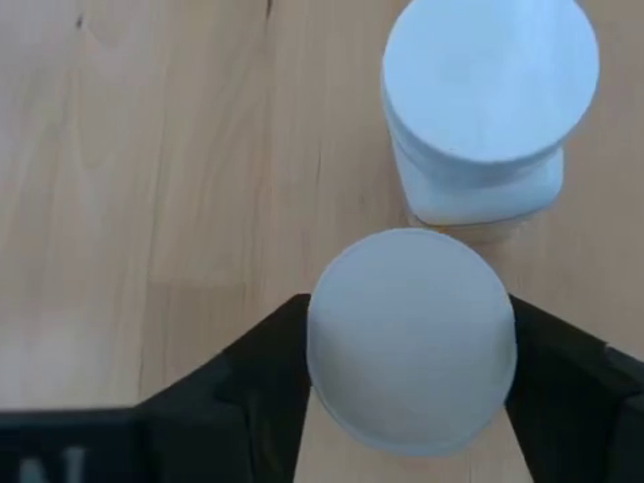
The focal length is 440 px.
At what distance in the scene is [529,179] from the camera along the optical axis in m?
0.086

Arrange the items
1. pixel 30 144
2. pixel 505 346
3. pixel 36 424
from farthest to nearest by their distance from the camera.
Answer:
1. pixel 30 144
2. pixel 505 346
3. pixel 36 424

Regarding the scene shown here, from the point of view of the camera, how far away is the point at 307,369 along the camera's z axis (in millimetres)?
91

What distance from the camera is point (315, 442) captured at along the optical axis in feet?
0.504

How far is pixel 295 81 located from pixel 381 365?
0.127 metres

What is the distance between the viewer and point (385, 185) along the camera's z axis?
161 millimetres

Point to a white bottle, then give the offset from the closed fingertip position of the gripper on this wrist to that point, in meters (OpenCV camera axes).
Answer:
(487, 114), offset (0.008, -0.040, -0.034)

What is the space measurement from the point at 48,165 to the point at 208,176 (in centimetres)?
7.3

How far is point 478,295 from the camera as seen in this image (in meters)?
0.087

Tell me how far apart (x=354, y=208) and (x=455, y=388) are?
3.52 inches

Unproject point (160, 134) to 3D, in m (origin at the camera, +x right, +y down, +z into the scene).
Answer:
(-0.066, -0.044, 0.185)

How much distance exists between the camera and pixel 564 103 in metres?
0.071

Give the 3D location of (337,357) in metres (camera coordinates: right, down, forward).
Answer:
(0.003, 0.024, 0.090)

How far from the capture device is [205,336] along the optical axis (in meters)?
0.169

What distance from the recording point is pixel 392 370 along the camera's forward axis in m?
0.087

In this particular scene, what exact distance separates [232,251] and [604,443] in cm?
13.7

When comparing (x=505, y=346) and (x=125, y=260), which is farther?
(x=125, y=260)

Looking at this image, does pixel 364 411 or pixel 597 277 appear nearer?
pixel 364 411
